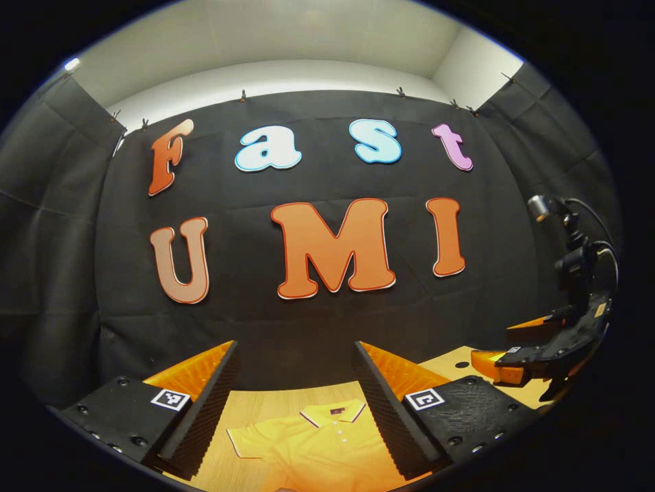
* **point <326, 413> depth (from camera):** 42.3 centimetres
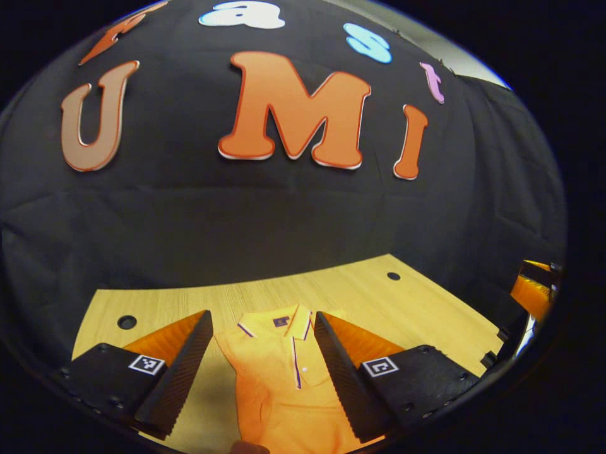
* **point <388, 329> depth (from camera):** 41.5 centimetres
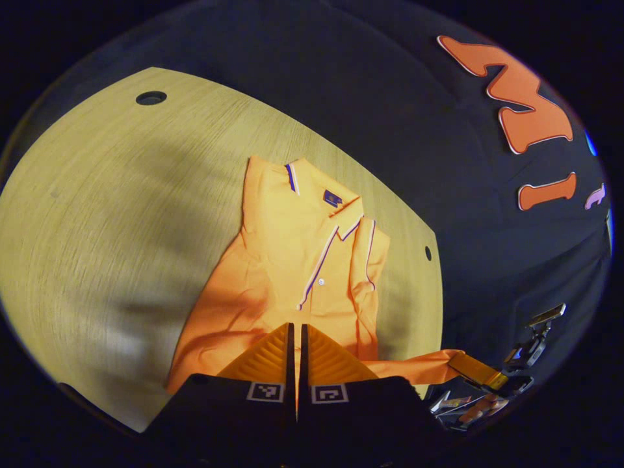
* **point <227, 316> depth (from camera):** 18.0 centimetres
